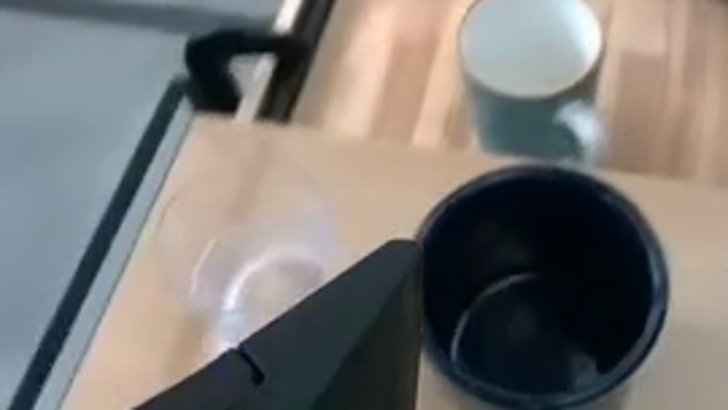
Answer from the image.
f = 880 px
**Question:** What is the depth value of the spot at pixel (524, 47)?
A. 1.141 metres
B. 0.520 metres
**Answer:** B

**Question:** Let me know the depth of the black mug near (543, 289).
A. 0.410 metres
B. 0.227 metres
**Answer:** A

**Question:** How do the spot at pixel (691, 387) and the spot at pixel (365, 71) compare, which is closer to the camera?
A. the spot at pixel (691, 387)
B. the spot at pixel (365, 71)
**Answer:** A

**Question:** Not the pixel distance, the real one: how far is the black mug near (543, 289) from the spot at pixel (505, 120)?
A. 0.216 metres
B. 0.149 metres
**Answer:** B

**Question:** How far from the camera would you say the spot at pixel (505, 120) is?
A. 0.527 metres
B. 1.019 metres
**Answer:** A

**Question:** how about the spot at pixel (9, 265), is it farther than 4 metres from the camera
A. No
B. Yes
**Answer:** A

